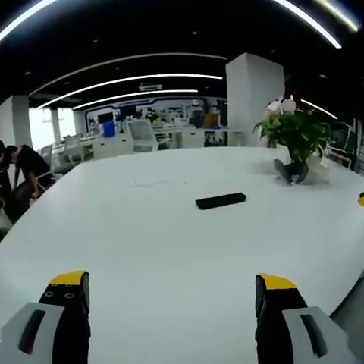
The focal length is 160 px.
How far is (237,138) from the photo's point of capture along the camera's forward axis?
118.93 inches

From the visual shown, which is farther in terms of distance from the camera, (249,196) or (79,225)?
(249,196)

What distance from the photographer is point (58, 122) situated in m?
3.857

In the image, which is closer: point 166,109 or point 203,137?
point 203,137

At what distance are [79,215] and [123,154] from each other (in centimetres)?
224.9

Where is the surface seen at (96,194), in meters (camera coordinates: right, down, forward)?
(-0.312, 0.041, 0.521)

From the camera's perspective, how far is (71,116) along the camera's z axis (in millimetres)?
4519

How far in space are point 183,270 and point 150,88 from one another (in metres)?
5.941

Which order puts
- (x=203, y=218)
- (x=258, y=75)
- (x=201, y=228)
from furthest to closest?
(x=258, y=75), (x=203, y=218), (x=201, y=228)

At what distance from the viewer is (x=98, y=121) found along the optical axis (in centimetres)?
444.3

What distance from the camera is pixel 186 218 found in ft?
1.239

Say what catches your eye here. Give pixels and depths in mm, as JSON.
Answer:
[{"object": "thin white strip", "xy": [150, 182], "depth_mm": 597}, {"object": "white table", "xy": [150, 242], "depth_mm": 305}, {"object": "black remote control", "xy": [221, 201], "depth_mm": 427}]

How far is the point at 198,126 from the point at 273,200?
117.44 inches

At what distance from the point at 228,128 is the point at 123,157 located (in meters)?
2.772

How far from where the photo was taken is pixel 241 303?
0.170 m

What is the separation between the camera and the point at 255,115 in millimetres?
2575

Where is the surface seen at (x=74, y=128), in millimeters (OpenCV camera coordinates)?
(-3870, -2082, 4660)

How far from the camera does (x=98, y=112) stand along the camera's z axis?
15.486 feet
